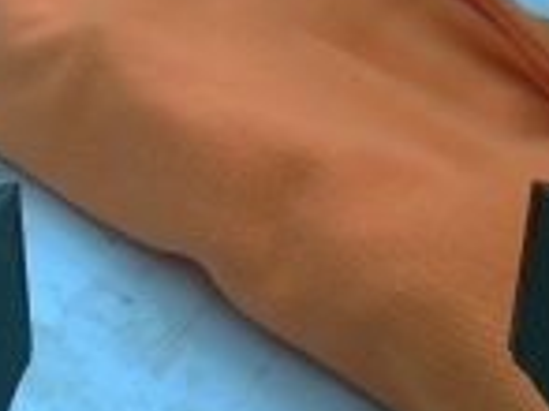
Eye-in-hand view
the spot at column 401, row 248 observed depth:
0.184 m.
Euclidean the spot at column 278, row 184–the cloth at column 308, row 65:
0.061 m.
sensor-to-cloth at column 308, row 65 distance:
0.242 m.
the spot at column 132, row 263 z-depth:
0.222 m.
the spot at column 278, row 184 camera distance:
0.194 m.
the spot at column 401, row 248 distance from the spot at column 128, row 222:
0.074 m.
